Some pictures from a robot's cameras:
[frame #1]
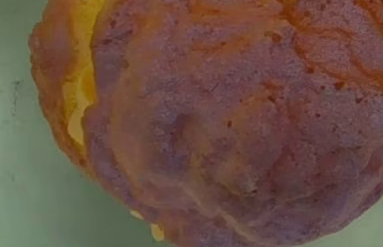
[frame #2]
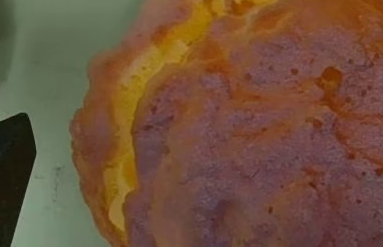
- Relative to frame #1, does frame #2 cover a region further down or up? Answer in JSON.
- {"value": "up"}
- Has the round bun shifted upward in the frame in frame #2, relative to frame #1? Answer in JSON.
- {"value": "no"}
